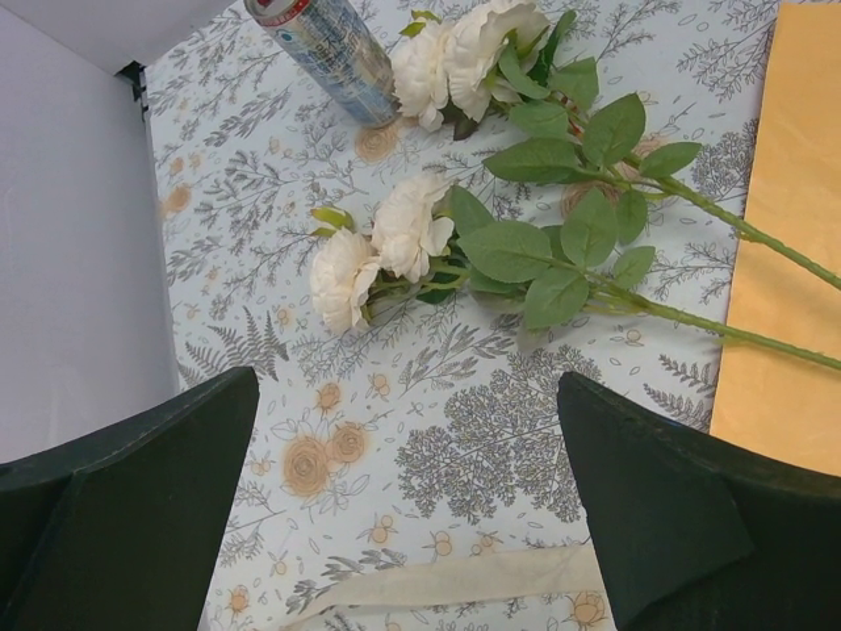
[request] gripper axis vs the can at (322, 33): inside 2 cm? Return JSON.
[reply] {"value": false}
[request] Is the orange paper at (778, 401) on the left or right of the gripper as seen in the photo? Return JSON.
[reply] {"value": "right"}
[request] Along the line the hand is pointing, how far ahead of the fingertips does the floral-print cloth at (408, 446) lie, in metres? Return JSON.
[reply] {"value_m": 0.081}
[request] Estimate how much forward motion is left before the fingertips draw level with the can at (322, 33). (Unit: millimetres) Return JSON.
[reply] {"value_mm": 262}
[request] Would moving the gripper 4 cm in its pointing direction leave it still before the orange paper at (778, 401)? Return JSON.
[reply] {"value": true}
